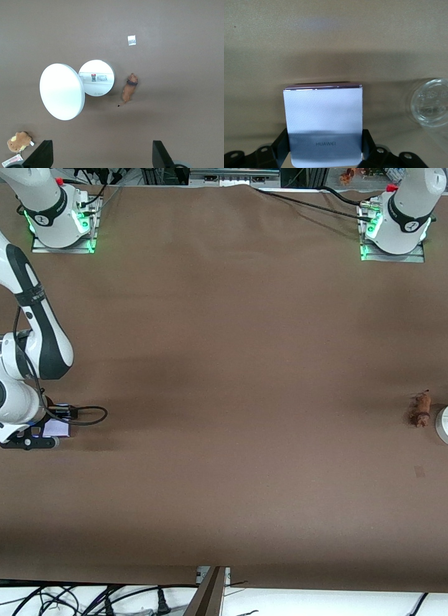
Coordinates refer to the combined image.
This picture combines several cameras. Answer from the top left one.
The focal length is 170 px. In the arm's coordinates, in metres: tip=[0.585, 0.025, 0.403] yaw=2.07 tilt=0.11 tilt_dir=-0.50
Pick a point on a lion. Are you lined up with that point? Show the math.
Lion: pixel (129, 90)
Going straight down, the gripper lands at: (122, 80)
Gap right in the image: about 0.023 m
Gap up in the image: about -0.021 m
Image right, in the arm's axes = (cos(yaw), sin(yaw)) = (cos(2.07), sin(2.07)) = (-0.479, 0.878)
Image up, in the arm's axes = (-sin(yaw), cos(yaw)) = (-0.878, -0.479)
Move = gap right * image right + gap up * image up = 0.023 * (-0.479, 0.878) + (-0.021) * (-0.878, -0.479) = (0.007, 0.030) m
Goal = tip + move = (0.585, 0.025) + (0.007, 0.030) = (0.592, 0.055) m
Distance to move = sqrt(0.007^2 + 0.030^2) = 0.031 m
Lined up (within 0.02 m)? 0.031 >= 0.02, so no
